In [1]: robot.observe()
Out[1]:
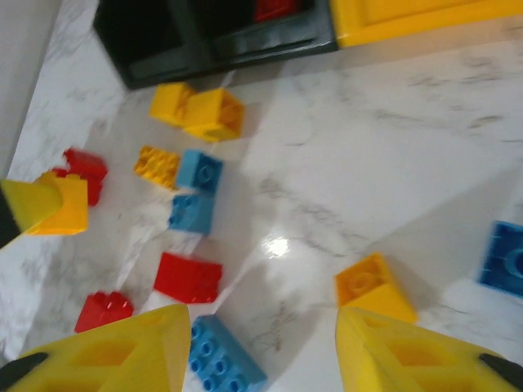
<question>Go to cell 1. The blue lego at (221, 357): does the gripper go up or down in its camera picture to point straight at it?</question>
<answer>Down</answer>
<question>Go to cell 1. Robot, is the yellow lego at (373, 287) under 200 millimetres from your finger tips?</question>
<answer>Yes</answer>
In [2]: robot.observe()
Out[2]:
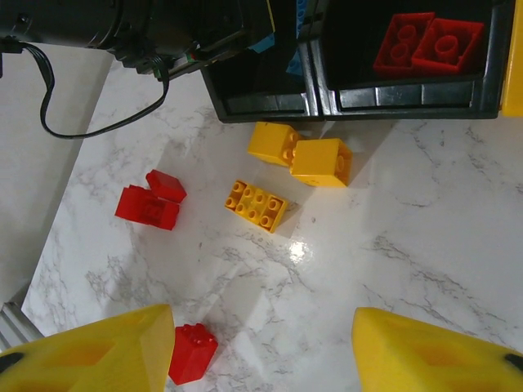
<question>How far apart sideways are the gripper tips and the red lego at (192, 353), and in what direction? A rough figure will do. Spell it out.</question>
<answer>Sixty-two millimetres left</answer>
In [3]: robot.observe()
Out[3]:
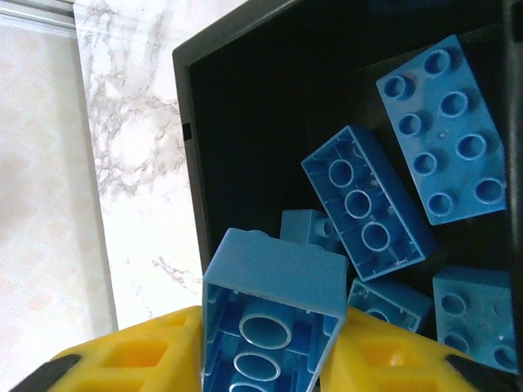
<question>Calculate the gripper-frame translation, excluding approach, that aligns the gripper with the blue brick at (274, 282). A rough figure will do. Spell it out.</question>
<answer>Two millimetres right / twenty-six millimetres up</answer>
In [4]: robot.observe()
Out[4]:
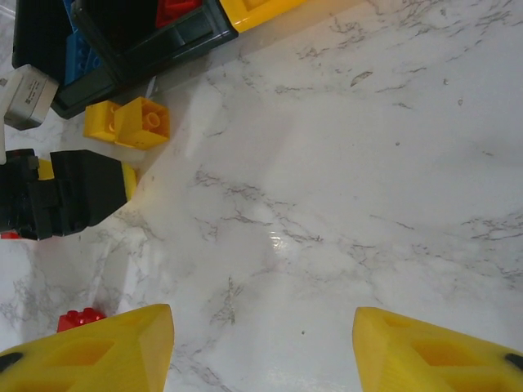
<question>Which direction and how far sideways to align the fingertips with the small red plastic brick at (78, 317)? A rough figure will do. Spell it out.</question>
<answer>One hundred seventy-seven millimetres left</answer>
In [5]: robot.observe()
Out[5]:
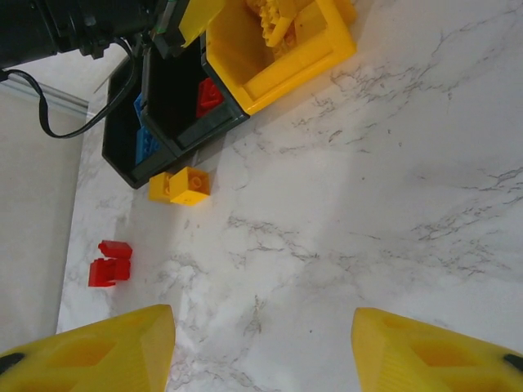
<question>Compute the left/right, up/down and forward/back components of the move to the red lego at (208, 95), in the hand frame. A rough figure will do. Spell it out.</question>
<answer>Sixty-three millimetres left / twenty-six millimetres up / three hundred eight millimetres forward</answer>
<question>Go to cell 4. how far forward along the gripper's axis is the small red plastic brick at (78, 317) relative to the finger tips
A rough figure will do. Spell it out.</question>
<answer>One hundred fifty-eight millimetres</answer>
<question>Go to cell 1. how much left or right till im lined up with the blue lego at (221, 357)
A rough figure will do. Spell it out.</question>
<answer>Twenty-nine millimetres left</answer>
